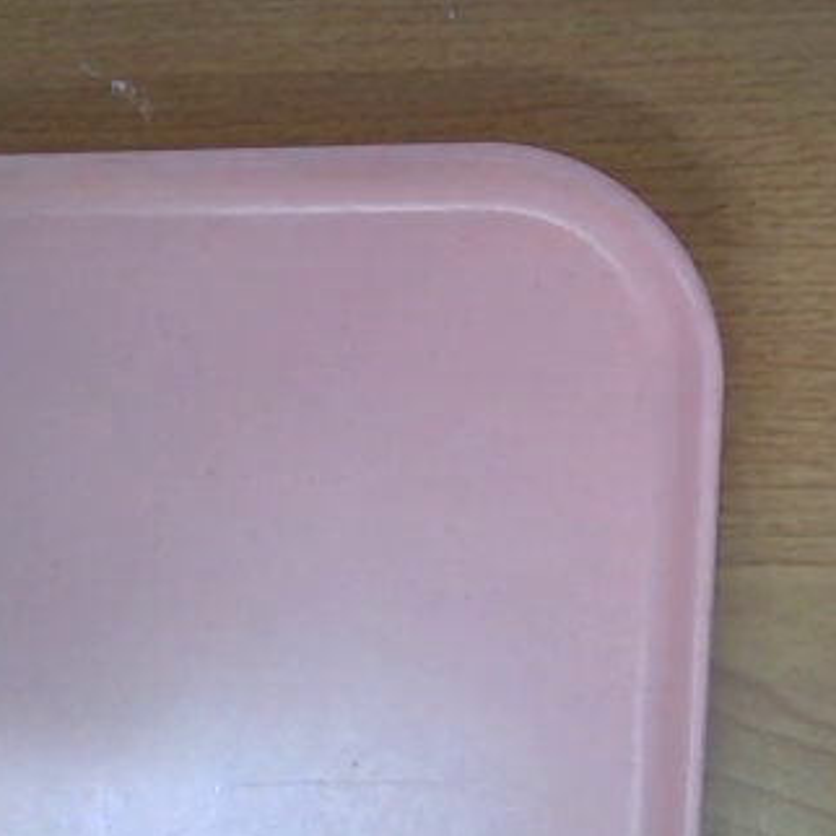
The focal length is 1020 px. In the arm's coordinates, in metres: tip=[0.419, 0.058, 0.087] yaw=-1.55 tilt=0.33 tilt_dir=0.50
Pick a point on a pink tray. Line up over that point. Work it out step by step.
Pink tray: at (273, 481)
Where the gripper would land: (487, 527)
Error right in the image: about -0.036 m
Error up in the image: about 0.007 m
Image right, in the arm's axes = (cos(yaw), sin(yaw)) = (cos(-1.55), sin(-1.55)) = (0.021, -1.000)
Image up, in the arm's axes = (-sin(yaw), cos(yaw)) = (1.000, 0.021)
Move = error right * image right + error up * image up = -0.036 * (0.021, -1.000) + 0.007 * (1.000, 0.021) = (0.006, 0.036) m
Goal = tip + move = (0.419, 0.058) + (0.006, 0.036) = (0.425, 0.094) m
Distance to move = sqrt(0.006^2 + 0.036^2) = 0.036 m
Lined up to begin with (within 0.02 m)? 0.036 >= 0.02, so no
